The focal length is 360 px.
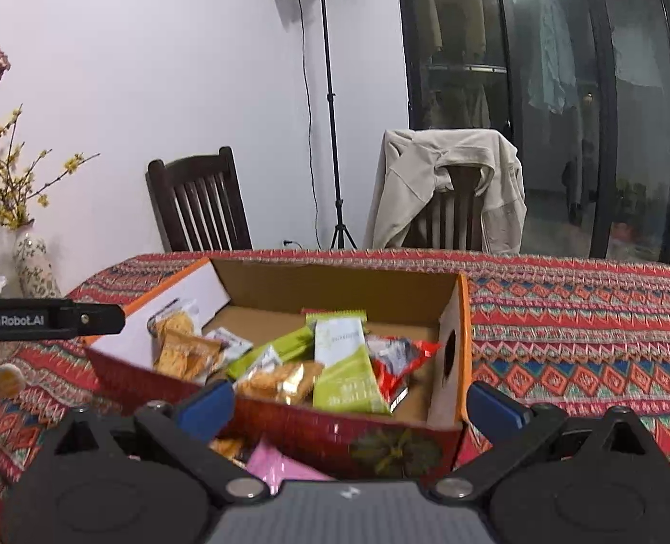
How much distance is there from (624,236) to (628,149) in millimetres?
559

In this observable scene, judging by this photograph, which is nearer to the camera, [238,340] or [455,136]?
[238,340]

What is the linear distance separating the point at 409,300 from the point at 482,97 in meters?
1.899

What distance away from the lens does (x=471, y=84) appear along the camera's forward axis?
176.6 cm

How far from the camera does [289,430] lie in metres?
0.208

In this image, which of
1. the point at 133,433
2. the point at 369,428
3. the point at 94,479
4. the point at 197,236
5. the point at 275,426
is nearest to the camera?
the point at 94,479

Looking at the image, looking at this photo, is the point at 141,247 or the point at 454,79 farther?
the point at 454,79

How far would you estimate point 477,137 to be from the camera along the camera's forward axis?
110.7cm

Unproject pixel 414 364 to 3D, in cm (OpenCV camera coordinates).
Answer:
(6.6, 7.7, 28.6)

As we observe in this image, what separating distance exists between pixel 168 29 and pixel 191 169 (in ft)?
1.558

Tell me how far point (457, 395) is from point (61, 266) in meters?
0.775

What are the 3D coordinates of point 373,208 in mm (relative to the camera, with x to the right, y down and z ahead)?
(143, -237, 1316)

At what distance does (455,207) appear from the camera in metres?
1.216

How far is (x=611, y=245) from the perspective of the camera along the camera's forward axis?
1753 millimetres

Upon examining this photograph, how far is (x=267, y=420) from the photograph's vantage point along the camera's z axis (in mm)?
209

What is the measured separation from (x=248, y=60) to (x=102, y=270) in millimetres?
1035

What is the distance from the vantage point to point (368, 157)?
1784mm

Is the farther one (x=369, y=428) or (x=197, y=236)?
(x=197, y=236)

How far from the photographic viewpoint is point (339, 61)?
1596mm

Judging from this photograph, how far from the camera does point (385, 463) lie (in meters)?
0.198

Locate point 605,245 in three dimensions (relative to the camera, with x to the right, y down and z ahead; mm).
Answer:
(1602, -195, 1678)

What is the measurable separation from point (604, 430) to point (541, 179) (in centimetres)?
244.2

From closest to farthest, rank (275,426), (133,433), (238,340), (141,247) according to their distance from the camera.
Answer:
(133,433)
(275,426)
(238,340)
(141,247)
